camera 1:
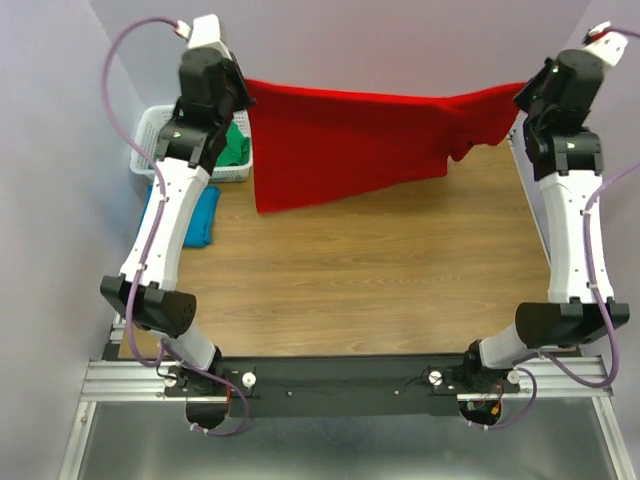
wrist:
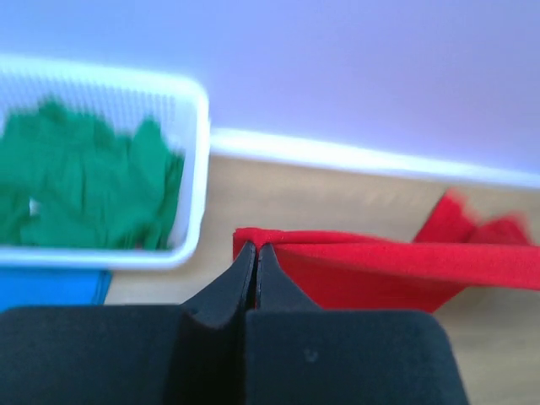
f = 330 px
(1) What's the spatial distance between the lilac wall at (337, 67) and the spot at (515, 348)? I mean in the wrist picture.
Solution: A string stretched from the lilac wall at (337, 67) to the spot at (515, 348) would measure 538 mm.
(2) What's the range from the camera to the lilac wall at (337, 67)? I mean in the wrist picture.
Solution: From the lens, the lilac wall at (337, 67) is about 441 mm away.
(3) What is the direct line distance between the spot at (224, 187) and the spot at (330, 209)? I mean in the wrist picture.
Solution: The distance from the spot at (224, 187) to the spot at (330, 209) is 184 mm.
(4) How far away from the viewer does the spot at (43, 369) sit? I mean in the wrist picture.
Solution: The depth of the spot at (43, 369) is 30 mm.
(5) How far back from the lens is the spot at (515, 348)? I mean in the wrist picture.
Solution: The spot at (515, 348) sits 544 mm from the camera.
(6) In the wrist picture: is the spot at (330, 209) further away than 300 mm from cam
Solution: yes
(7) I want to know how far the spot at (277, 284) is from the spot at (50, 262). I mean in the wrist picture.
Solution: Measured in 3D, the distance from the spot at (277, 284) to the spot at (50, 262) is 365 mm.
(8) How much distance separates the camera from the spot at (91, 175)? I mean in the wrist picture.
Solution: The spot at (91, 175) appears at a camera distance of 476 mm.
